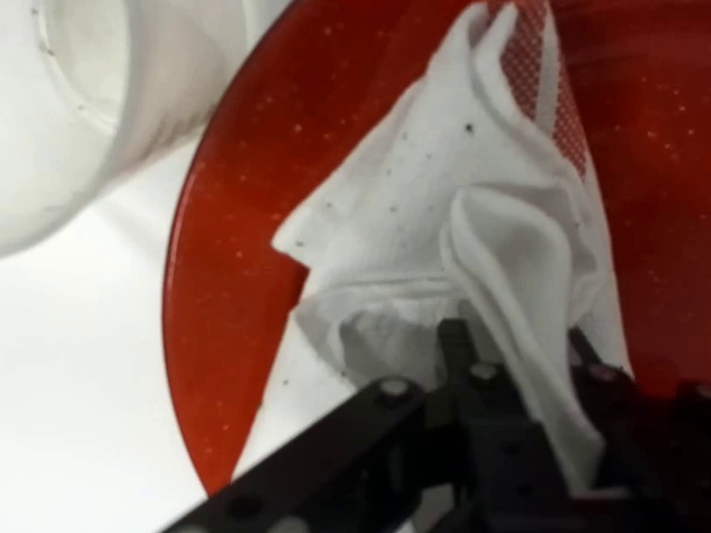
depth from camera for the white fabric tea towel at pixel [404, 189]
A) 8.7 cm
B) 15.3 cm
B
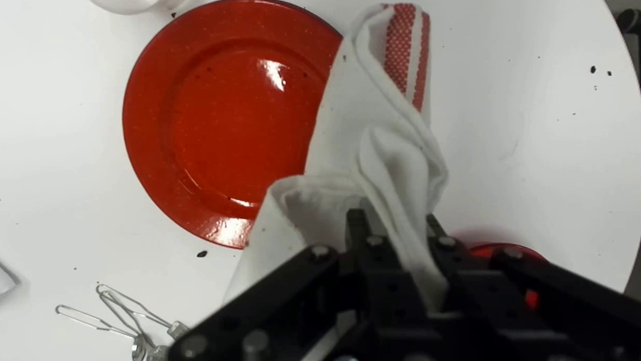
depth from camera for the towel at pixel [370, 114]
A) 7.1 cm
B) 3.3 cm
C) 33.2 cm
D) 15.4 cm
D
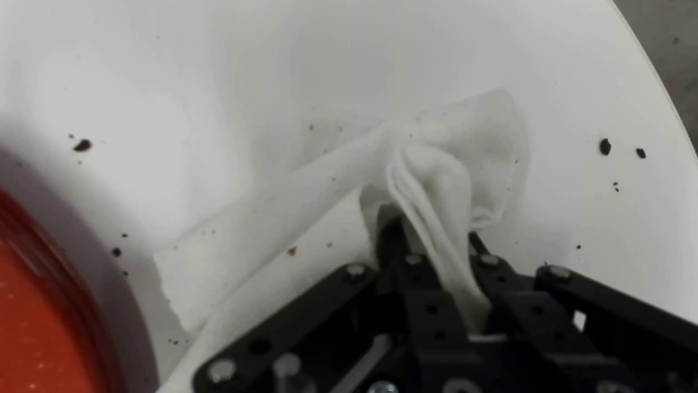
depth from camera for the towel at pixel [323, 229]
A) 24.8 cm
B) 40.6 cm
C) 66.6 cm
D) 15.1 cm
D
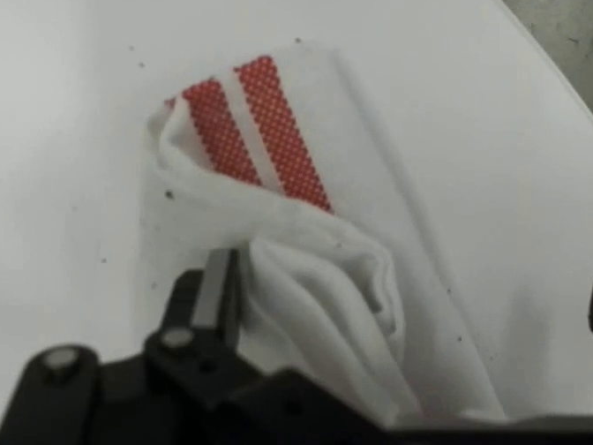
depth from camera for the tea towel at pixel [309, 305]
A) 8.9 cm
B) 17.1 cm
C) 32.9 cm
B
